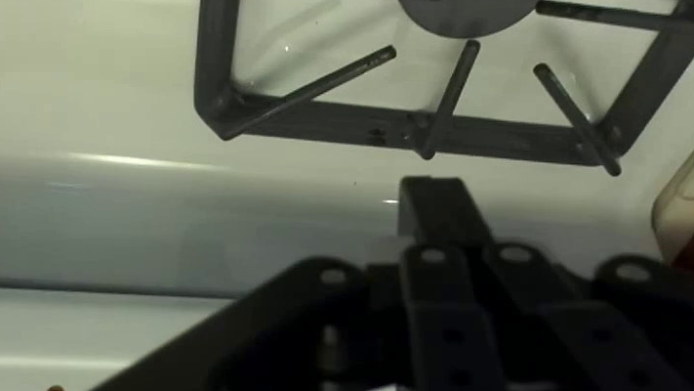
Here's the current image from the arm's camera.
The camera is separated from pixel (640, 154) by 45 cm.
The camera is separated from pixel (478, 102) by 43 cm.
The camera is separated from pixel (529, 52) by 41 cm.
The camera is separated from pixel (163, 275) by 43 cm.
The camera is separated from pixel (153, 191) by 42 cm.
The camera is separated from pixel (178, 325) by 33 cm.
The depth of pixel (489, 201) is 46 cm.
